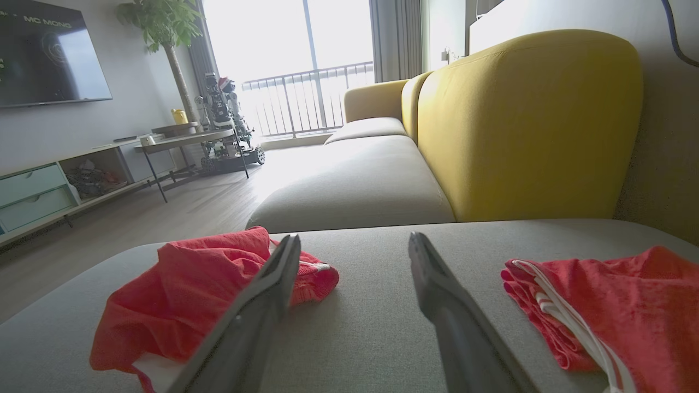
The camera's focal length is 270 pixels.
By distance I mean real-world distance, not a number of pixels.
How much is the distance from the spot at pixel (364, 55) to the spot at pixel (76, 42)? Use a full sentence. -> The segment joining the spot at pixel (364, 55) and the spot at pixel (76, 42) has a length of 8.7 ft.
Between the spot at pixel (76, 42) and the spot at pixel (601, 18), what's closest to the camera? Use a full sentence. -> Of the spot at pixel (76, 42) and the spot at pixel (601, 18), the lower depth value goes to the spot at pixel (601, 18).
I'm trying to tell which is farther from the camera, the spot at pixel (235, 58) or the spot at pixel (408, 309). Use a full sentence. -> Looking at the spot at pixel (235, 58) and the spot at pixel (408, 309), the one further back is the spot at pixel (235, 58).
I wonder if the spot at pixel (364, 55) is further away from the camera than the spot at pixel (192, 134). Answer yes or no. -> Yes
Report the depth value at the spot at pixel (587, 320). Use a full sentence. -> The distance from the camera to the spot at pixel (587, 320) is 0.7 ft.
